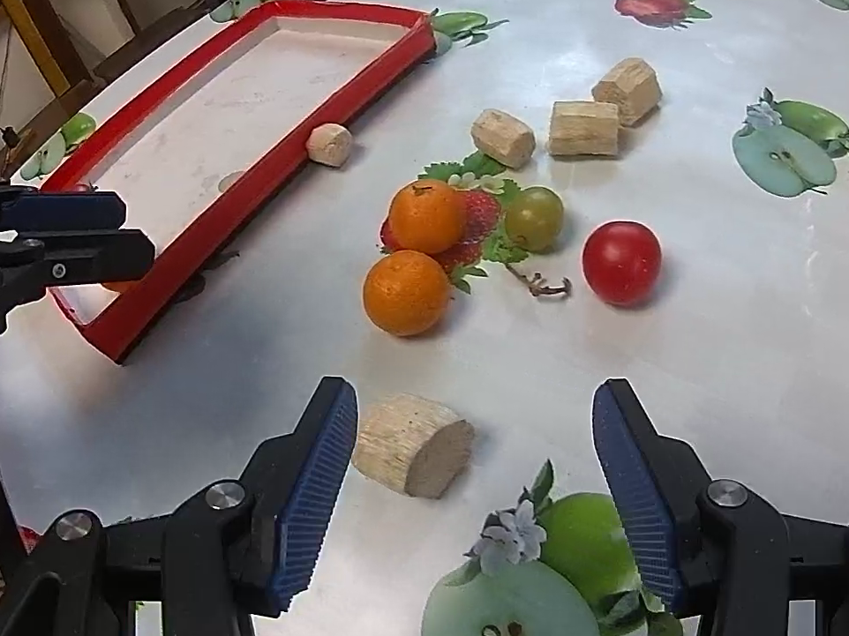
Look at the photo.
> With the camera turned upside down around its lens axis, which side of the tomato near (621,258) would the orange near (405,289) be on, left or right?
right
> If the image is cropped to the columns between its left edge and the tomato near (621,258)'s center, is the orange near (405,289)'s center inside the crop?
yes
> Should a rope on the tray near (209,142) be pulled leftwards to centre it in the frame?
no
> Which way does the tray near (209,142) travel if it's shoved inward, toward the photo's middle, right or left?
right
